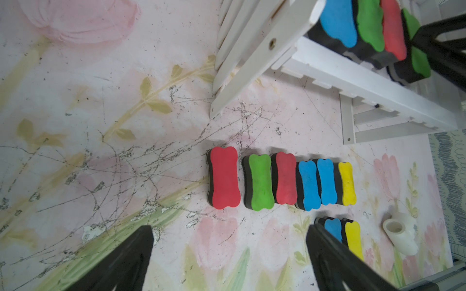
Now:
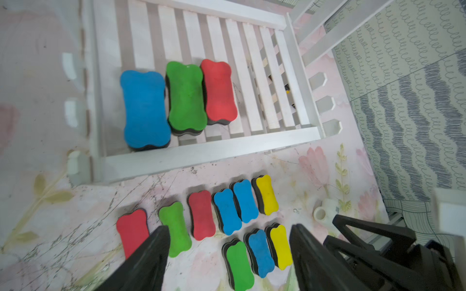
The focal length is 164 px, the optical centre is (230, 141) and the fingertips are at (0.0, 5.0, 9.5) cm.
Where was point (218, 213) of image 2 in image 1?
[301, 183]
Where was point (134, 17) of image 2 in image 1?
out of view
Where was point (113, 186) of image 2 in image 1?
[207, 116]
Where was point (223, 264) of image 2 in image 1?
[293, 241]
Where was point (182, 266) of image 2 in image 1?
[255, 227]
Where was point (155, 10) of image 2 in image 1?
out of view
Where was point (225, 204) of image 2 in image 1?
[308, 176]
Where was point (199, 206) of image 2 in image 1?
[285, 167]
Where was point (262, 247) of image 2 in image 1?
[337, 237]
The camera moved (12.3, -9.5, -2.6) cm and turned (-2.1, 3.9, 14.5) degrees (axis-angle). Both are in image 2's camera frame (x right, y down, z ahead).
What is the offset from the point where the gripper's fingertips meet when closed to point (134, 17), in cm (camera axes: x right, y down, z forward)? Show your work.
Same point in image 1: out of view, so can't triangulate
Estimated depth ≈ 18.5 cm
Right of the camera ≈ -10.9 cm
Down from the camera ≈ -13.2 cm
From the fingertips = (right, down, depth) - fingertips = (-10.9, -13.2, 18.5) - (0.0, 5.0, 9.5) = (-10.9, -18.2, 9.0) cm
Between the fingers? no
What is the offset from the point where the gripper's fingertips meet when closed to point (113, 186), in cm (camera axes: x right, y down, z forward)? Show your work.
Same point in image 1: (207, 116)
Lens distortion: small
With the camera's turn undone = (207, 116) rotated by (2.1, -3.9, -14.5) degrees = (189, 118)
Parallax in x = 189 - 113 = 76 px
Pixels from centre = 189 - 230 = -41 px
Depth = (focal length · move right - pixels from centre · move ahead) / parallax = (164 · 12.3 - (-41) · (-2.6)) / 76 = (2017.2 - 106.6) / 76 = 1910.6 / 76 = 25.1 cm
Right of the camera ≈ -17.9 cm
Down from the camera ≈ 6.4 cm
From the fingertips = (right, down, depth) - fingertips = (-17.9, 6.4, 25.1) - (0.0, 5.0, 9.5) = (-17.9, 1.4, 15.6) cm
Between the fingers? no
